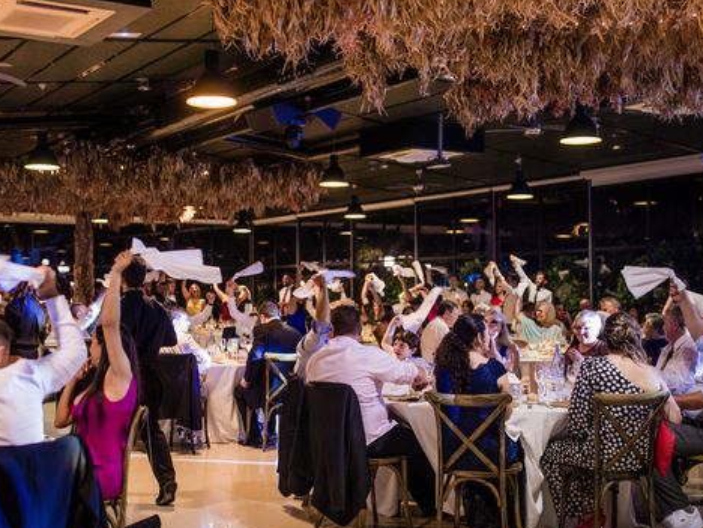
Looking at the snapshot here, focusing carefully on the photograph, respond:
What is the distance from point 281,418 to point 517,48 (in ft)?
9.62

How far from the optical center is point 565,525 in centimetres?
629

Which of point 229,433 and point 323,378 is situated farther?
point 229,433

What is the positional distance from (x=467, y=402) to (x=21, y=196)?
10.8 m

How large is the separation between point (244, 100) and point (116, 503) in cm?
549

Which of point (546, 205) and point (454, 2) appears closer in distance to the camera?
point (454, 2)

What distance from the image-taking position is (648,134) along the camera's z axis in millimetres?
12947

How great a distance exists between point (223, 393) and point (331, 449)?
418 centimetres

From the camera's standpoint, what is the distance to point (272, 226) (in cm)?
2533

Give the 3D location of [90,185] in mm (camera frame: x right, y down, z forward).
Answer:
(-3730, -1118, 13422)

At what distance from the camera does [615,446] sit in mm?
5816

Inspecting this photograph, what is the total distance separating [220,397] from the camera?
9911mm

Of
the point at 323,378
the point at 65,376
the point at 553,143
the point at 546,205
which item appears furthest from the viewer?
the point at 546,205

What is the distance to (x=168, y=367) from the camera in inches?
338

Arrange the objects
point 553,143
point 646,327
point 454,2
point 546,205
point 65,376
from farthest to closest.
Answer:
point 546,205, point 553,143, point 646,327, point 454,2, point 65,376

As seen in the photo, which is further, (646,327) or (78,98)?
(78,98)

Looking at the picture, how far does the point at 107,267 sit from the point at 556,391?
21.5 m

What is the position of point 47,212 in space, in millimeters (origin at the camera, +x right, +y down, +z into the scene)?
(-5189, -871, 15964)

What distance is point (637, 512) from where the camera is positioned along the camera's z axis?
6635mm

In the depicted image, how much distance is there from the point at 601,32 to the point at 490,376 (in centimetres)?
226

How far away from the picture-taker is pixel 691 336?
24.7ft

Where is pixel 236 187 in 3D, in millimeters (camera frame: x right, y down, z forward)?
(-1826, -1217, 15002)

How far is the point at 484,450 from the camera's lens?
5.87m
